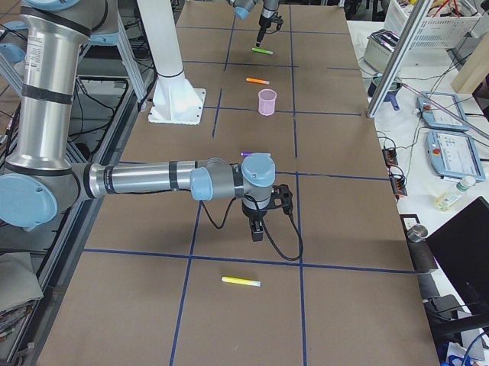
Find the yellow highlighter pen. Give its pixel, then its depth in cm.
(229, 280), 97.1 cm
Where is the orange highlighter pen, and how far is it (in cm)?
(249, 79), 161.4 cm
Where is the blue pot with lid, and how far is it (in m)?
(396, 85), 1.636 m
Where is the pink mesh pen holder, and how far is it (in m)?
(267, 102), 1.383 m
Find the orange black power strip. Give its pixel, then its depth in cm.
(398, 182), 129.0 cm
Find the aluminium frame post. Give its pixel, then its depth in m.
(402, 49), 1.130 m
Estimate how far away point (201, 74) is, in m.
1.649
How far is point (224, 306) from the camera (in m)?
0.932
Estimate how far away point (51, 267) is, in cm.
173.9
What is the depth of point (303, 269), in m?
1.000
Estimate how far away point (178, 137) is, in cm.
136.1
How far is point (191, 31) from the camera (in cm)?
194.2
